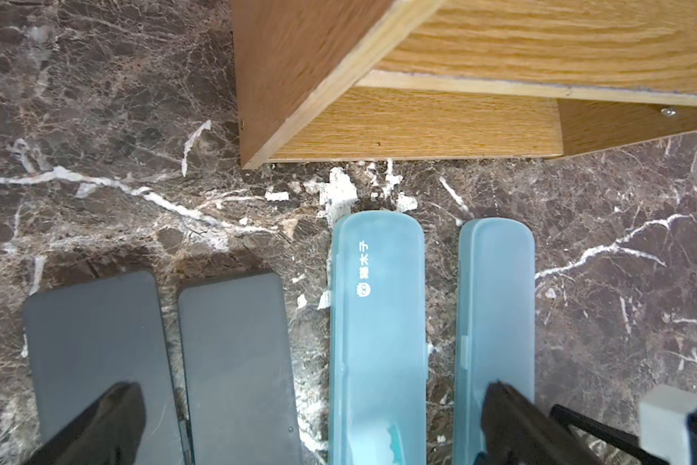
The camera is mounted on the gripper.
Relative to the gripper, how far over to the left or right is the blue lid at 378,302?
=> Right: 0.051 m.
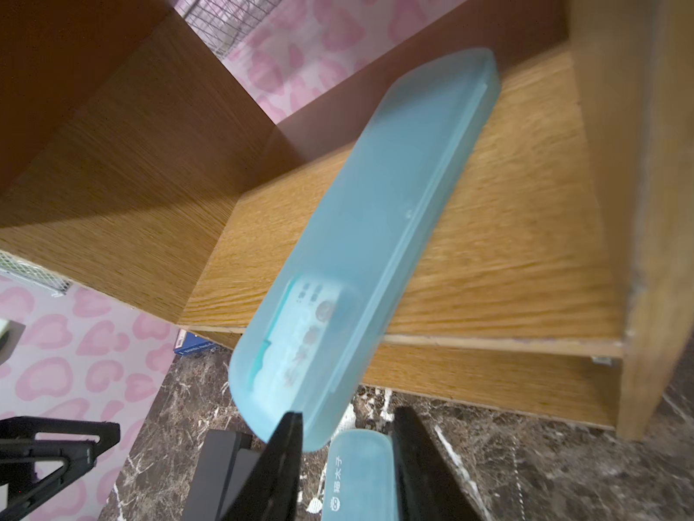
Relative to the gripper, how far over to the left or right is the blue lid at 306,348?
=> Left: 0.016 m.
